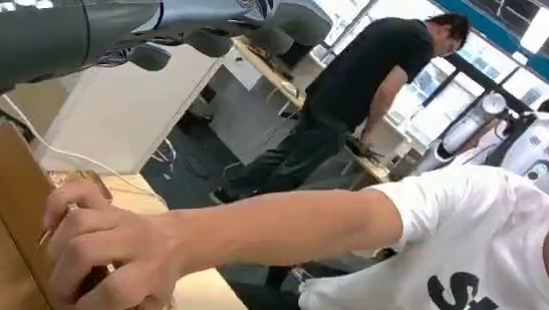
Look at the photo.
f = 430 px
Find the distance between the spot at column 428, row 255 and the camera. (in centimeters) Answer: 66.5 centimeters
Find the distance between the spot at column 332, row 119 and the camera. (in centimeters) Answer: 213.8 centimeters
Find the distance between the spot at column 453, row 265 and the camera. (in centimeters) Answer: 64.6 centimeters
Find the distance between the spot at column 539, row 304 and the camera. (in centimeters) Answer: 59.1 centimeters
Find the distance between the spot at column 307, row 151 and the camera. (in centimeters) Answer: 216.7 centimeters
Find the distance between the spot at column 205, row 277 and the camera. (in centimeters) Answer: 61.2 centimeters
